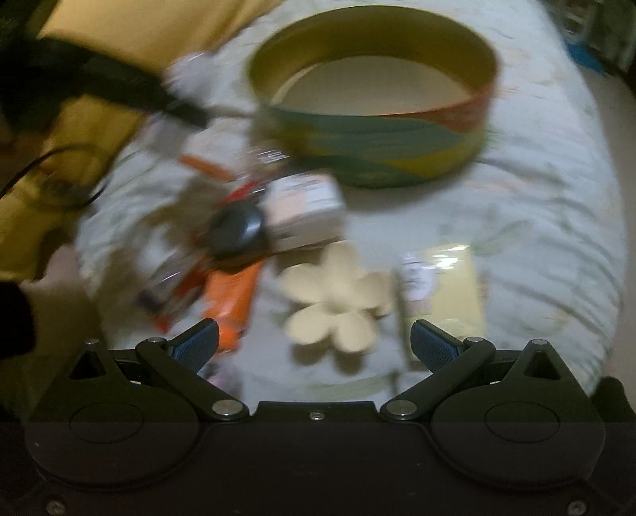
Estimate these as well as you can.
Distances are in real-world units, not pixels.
How far do you reckon the point at x=279, y=312 is from the point at x=252, y=278? Answer in a sentence.
The point at x=252, y=278 lies at a distance from the point at x=279, y=312 of about 1.4 in.
Point to a yellowish packet, then give the depth in inches. Answer 'null' if you can't see it.
x=449, y=285, 7.6 in
Now determine: the point at x=476, y=113 or the point at x=152, y=253, which is farther from the camera? Answer in a sentence.
Given the point at x=476, y=113 and the point at x=152, y=253, the farther one from the lens is the point at x=152, y=253.
If you measured straight from the point at x=371, y=21 to the small white carton at x=306, y=206 with a ruler, what would you get? Answer in a sentence. Answer 'null' if you can't see it.
The direct distance between the point at x=371, y=21 and the small white carton at x=306, y=206 works out to 12.4 in.
